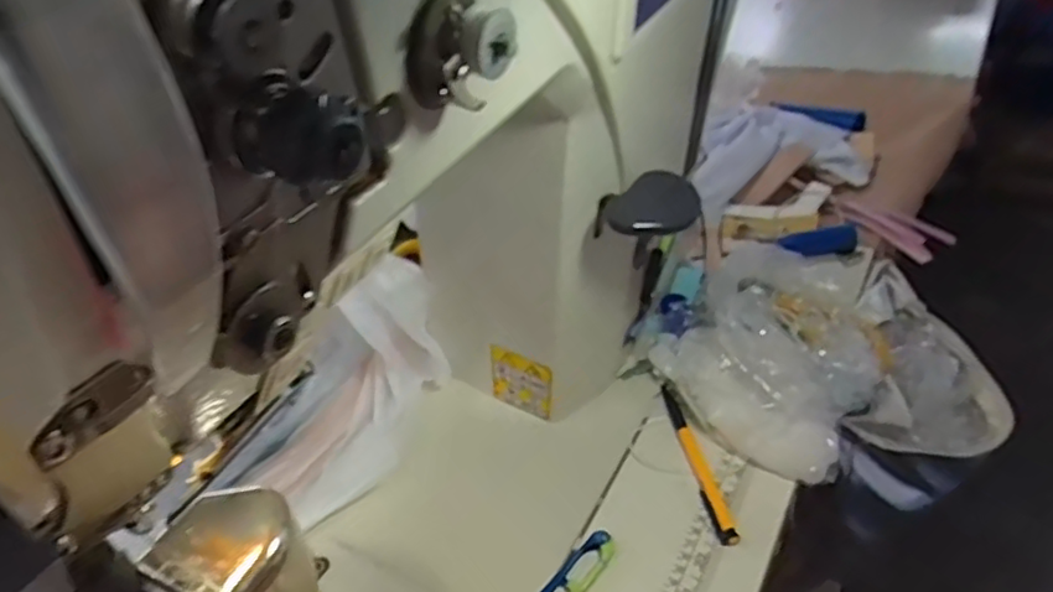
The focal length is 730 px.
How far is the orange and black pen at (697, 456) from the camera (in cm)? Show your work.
Edges: (664, 383), (731, 545)
Physical size across the line of sight ≈ 12.4 cm
Apparent size = √((731 - 664)² + (545 - 383)²) = 175 px
Depth = focal length · physical size / apparent size = 730 · 12.4 / 175 = 51.7 cm
